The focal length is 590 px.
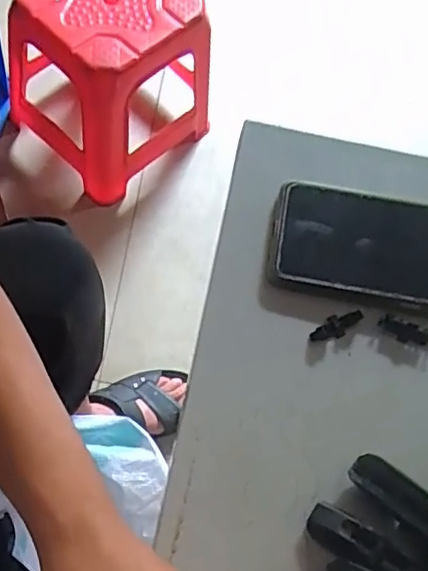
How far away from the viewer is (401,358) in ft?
1.26

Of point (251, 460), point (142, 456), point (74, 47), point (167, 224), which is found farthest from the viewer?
point (167, 224)

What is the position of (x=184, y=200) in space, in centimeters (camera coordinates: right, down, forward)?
(-5.5, -14.3, 107.0)

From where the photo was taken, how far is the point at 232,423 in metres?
0.35

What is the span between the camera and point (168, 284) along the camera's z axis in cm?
98.0

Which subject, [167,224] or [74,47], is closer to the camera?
[74,47]

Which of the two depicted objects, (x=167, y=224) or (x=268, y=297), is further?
(x=167, y=224)

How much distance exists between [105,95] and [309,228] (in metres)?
0.56

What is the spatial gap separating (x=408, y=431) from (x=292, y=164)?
0.637ft

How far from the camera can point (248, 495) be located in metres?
0.33

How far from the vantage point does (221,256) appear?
0.40m

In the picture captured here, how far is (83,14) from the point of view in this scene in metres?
0.90

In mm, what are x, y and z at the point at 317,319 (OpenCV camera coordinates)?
(63, 23, 385)

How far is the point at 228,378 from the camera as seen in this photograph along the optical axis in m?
0.36

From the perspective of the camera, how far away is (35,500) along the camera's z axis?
9.78 inches

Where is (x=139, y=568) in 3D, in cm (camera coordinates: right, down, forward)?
(-3.0, 11.8, 23.2)

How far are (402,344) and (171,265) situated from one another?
2.120ft

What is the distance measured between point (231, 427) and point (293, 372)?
53mm

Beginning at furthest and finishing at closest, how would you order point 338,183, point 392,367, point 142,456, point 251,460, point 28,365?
point 142,456, point 338,183, point 392,367, point 251,460, point 28,365

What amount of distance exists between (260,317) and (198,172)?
0.76 meters

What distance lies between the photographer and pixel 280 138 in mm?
447

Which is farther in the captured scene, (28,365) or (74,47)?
(74,47)

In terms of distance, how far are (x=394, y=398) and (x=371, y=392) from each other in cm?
1.3
